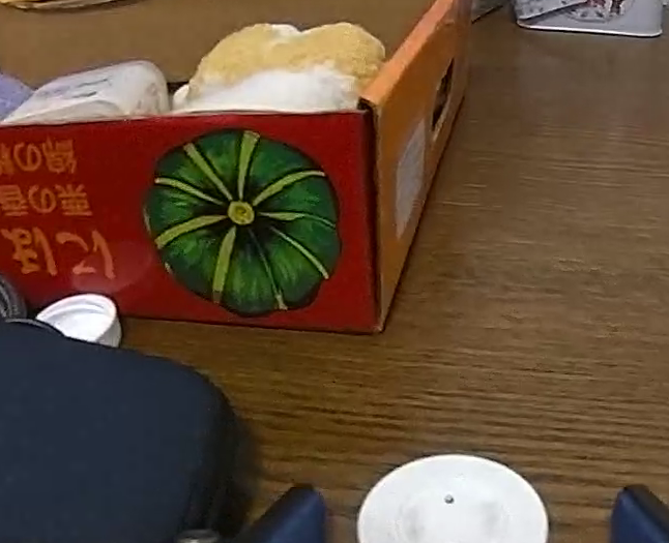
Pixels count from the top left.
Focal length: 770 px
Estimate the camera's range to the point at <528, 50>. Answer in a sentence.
That's 472 millimetres.
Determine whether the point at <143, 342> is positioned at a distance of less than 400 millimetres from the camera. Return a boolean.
True
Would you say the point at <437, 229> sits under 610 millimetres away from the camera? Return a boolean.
True
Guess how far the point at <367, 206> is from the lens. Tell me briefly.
203 millimetres.
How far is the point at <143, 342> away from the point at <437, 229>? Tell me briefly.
113 millimetres
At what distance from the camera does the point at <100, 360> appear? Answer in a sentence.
I'd say 176 millimetres.
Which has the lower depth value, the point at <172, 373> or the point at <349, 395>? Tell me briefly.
The point at <172, 373>, it seems.
